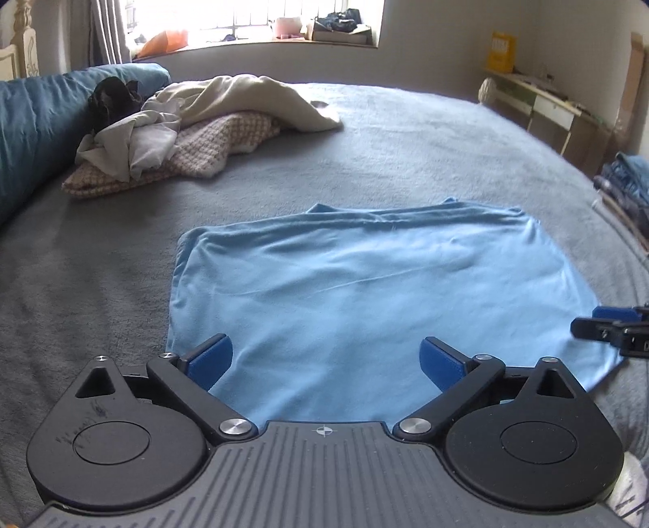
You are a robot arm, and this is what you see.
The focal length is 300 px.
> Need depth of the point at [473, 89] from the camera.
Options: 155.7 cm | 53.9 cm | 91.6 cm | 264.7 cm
155.7 cm
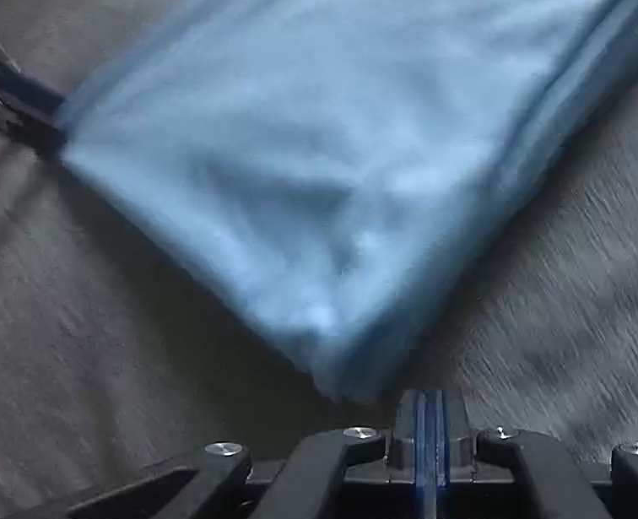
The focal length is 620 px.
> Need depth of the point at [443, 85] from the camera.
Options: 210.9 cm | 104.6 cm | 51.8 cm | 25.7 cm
25.7 cm
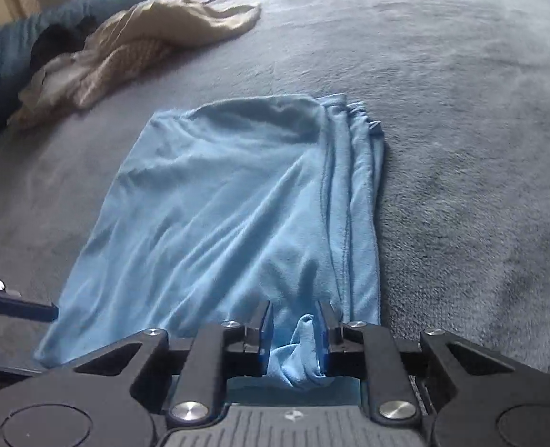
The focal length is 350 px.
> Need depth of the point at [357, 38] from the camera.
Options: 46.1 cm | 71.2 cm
46.1 cm
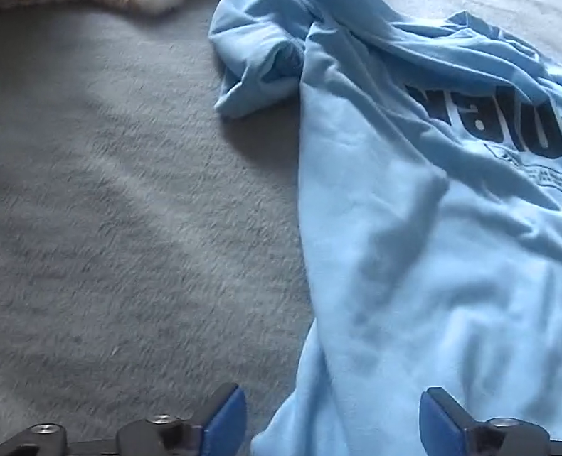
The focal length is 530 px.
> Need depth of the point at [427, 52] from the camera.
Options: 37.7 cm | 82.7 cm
37.7 cm
